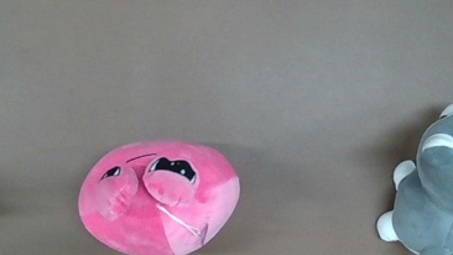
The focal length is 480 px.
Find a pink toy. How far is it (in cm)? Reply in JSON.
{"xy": [157, 199], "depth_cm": 47.8}
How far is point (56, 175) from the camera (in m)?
0.655
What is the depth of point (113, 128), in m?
0.649
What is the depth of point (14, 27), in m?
0.638
